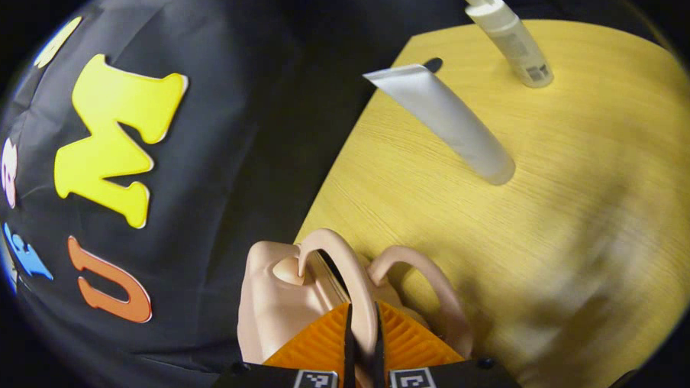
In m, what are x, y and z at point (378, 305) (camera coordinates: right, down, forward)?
(0.018, 0.070, 0.120)

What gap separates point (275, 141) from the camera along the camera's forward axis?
0.444 metres

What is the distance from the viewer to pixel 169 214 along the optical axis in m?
0.406

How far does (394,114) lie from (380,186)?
15.5cm

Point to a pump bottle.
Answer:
(511, 35)

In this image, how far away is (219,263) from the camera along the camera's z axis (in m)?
0.488

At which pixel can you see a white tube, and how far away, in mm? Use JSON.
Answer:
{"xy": [447, 124], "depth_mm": 142}

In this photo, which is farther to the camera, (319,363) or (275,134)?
(275,134)

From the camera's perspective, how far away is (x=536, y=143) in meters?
0.177

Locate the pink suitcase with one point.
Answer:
(276,299)

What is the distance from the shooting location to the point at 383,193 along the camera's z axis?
0.345m

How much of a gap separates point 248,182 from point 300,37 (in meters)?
0.344

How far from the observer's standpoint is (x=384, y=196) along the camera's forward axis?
341mm

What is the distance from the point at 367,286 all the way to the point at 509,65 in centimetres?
33.7

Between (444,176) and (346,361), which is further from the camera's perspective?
(444,176)

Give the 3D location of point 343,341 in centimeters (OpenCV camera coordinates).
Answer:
(-0.2, 7.5, 9.0)

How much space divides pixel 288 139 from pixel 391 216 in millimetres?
271

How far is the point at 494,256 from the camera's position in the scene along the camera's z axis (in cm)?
18.1

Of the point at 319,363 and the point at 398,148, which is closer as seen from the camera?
the point at 319,363

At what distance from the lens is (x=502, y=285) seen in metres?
0.163

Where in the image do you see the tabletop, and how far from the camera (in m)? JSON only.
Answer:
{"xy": [565, 192], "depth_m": 0.142}
